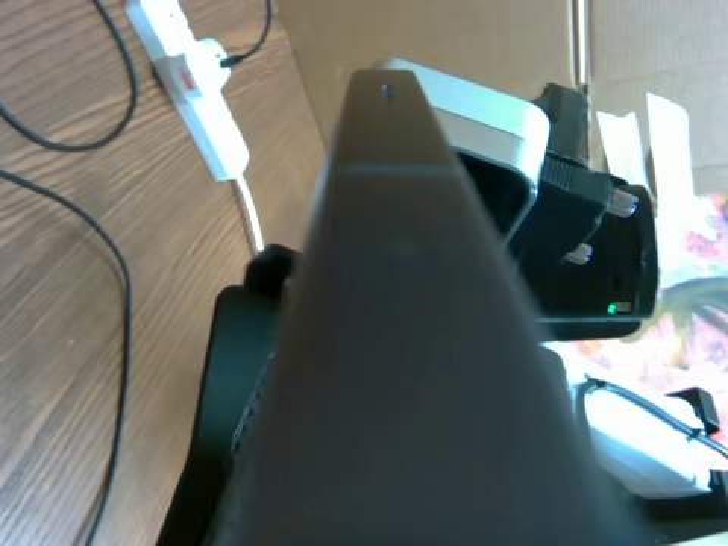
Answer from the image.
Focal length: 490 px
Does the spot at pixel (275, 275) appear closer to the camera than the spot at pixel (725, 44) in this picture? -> Yes.
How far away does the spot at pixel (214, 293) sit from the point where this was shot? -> 22.2 inches.
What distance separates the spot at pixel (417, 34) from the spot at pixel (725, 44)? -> 16.8 inches.
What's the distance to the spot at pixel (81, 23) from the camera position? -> 16.3 inches.
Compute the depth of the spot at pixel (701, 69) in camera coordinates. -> 28.4 inches.
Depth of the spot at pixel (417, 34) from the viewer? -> 30.3 inches.
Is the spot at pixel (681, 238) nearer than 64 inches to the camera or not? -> Yes.
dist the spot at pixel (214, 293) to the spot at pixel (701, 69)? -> 29.3 inches.
